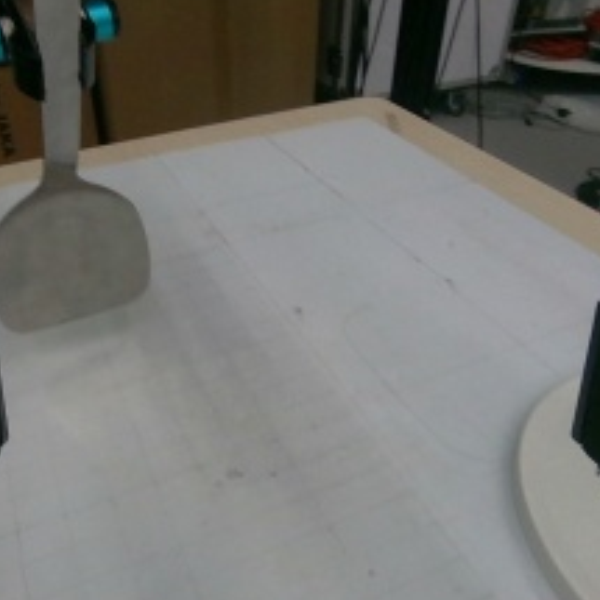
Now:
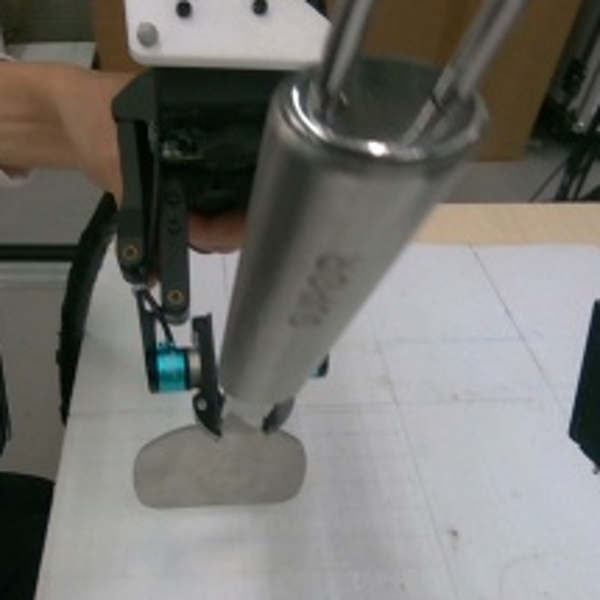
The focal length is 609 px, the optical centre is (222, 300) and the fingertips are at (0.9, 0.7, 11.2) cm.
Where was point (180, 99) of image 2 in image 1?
out of view
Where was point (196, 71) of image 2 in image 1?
out of view
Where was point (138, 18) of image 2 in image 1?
out of view
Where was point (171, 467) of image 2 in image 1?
[24, 273]
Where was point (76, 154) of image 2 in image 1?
out of view
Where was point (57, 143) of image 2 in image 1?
out of view
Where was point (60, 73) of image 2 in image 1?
out of view
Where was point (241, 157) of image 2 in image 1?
out of view
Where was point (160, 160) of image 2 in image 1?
out of view
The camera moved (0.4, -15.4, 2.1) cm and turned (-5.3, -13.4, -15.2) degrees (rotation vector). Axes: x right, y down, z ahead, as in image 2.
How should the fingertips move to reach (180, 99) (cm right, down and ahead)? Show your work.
In image 1: out of view, so can't triangulate
Depth by eye ≈ 18.5 cm
Right of the camera = (x - centre x) * depth / focal length = (180 - 222) * 18.5 / 609 = -1.3 cm
Down from the camera = (y - centre y) * depth / focal length = (99 - 300) * 18.5 / 609 = -6.1 cm
Offset = (right, down, depth) - fingertips = (-1.3, -6.1, 18.5) - (0.9, 0.7, 11.2) = (-2.2, -6.8, 7.3) cm
Between the fingers? no
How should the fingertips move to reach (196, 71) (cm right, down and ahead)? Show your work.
In image 1: out of view, so can't triangulate
Depth by eye ≈ 18.3 cm
Right of the camera = (x - centre x) * depth / focal length = (196 - 222) * 18.3 / 609 = -0.8 cm
Down from the camera = (y - centre y) * depth / focal length = (71 - 300) * 18.3 / 609 = -6.9 cm
Offset = (right, down, depth) - fingertips = (-0.8, -6.9, 18.3) - (0.9, 0.7, 11.2) = (-1.7, -7.6, 7.1) cm
Between the fingers? no
